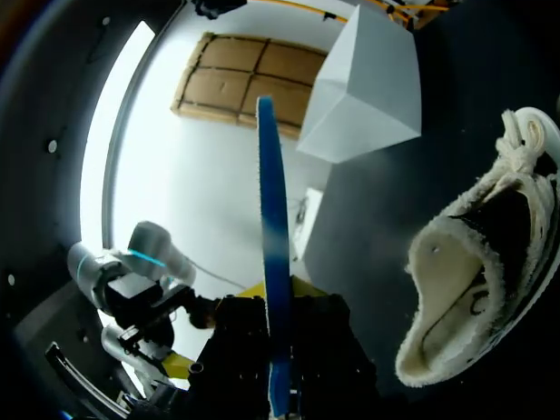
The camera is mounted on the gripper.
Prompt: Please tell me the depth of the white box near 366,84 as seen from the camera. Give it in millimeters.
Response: 209

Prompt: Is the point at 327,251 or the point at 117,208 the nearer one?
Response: point at 327,251

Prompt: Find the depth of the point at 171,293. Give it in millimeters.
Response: 209

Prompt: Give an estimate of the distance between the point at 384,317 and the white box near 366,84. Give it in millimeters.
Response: 334

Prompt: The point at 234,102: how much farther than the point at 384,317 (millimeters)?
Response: 992

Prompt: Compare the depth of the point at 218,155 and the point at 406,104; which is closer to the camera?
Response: point at 406,104

